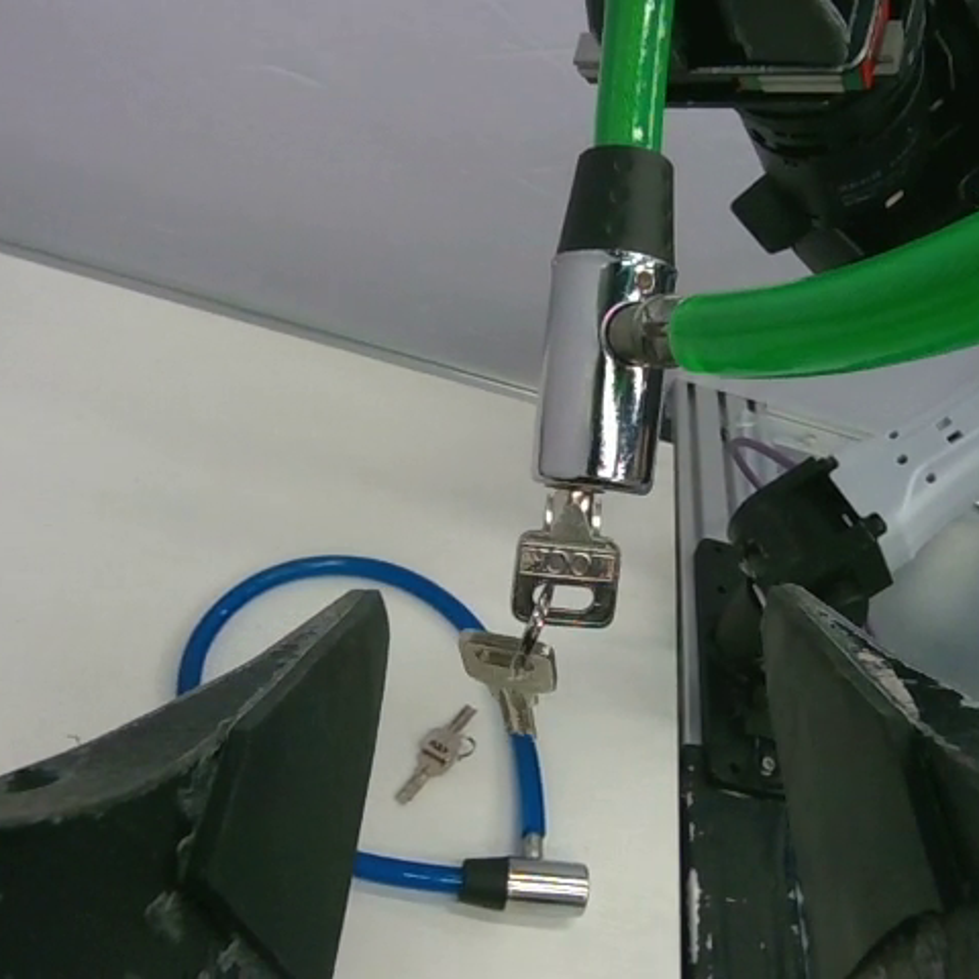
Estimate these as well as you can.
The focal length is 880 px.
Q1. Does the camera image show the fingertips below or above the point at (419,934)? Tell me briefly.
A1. In the camera image, the fingertips are above the point at (419,934).

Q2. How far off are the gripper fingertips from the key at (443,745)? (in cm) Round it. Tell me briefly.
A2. About 35 cm from the key at (443,745).

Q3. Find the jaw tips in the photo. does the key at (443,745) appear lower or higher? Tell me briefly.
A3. In the photo, the key at (443,745) appears lower than the jaw tips.

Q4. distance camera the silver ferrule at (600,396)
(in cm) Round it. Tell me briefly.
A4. Its depth is about 15 cm.

